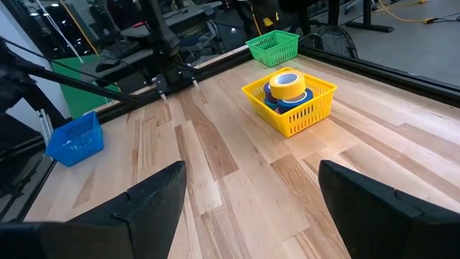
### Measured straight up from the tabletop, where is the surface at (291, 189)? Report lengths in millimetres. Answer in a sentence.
Its height is 0 millimeters.

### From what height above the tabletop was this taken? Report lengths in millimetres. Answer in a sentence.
It's 255 millimeters up.

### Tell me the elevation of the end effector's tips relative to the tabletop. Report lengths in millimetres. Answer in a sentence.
The drop is 178 millimeters.

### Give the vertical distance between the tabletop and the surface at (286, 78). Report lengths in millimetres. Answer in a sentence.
It's 70 millimeters up.

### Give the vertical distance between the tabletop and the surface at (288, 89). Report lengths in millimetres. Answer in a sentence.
It's 70 millimeters up.

